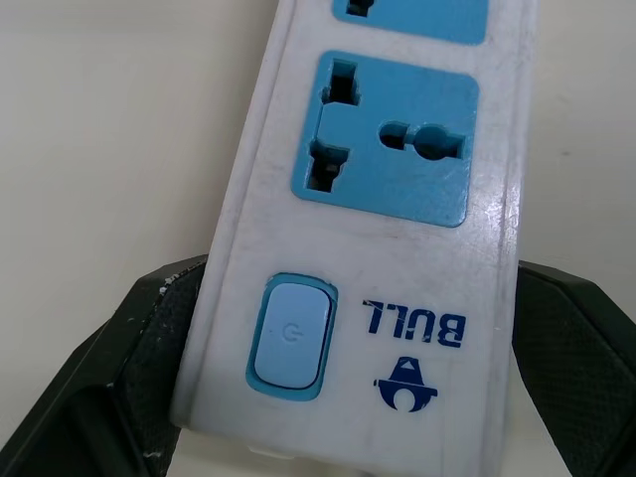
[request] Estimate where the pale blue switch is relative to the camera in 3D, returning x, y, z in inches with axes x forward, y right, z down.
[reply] 2.8, -0.2, 0.5
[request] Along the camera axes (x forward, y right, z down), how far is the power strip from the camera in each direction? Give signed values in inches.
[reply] 2.8, 0.2, 0.6
